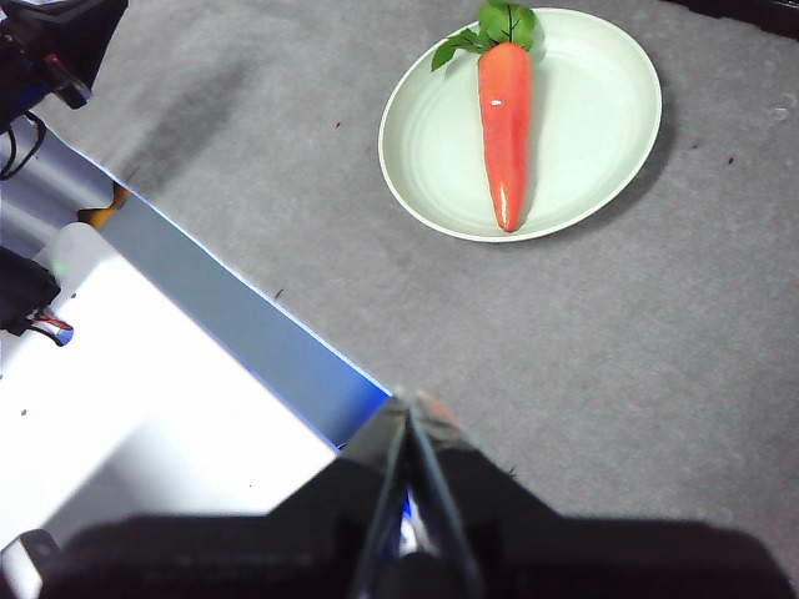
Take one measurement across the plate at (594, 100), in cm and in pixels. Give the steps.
Actual span ≈ 19.4 cm
Opposite edges: (385, 176), (657, 81)
Span in pixels = √((657 - 385)² + (176 - 81)²) = 288 px
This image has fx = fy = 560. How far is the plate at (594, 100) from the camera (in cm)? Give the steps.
Depth = focal length × actual span / span in pixels = 560 × 19.4 / 288 = 37.7 cm
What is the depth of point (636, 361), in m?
0.338
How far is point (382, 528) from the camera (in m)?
0.092
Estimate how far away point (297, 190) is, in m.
0.465
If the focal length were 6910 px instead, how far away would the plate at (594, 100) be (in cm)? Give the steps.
Depth = focal length × actual span / span in pixels = 6910 × 19.4 / 288 = 465.5 cm
